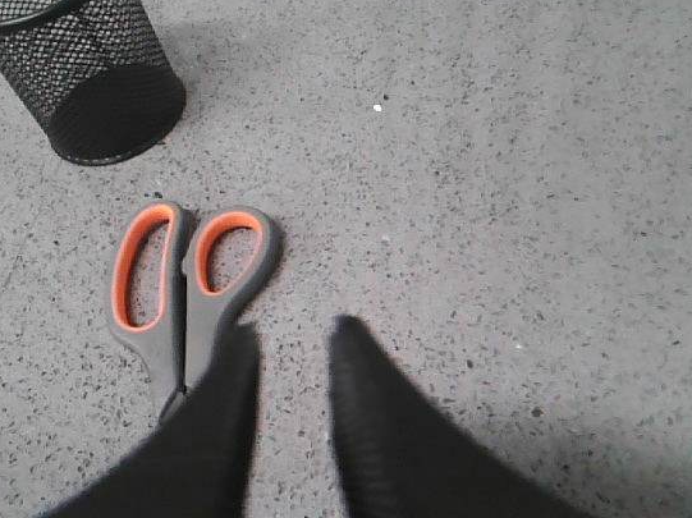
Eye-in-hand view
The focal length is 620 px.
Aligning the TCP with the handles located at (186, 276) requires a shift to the left.
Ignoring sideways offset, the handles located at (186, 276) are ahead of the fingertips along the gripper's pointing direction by 14.9 centimeters.
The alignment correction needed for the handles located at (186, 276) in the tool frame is 4.8 centimeters to the left and 5.9 centimeters down.
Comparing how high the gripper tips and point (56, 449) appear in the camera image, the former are higher.
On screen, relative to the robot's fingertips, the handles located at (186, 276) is higher.
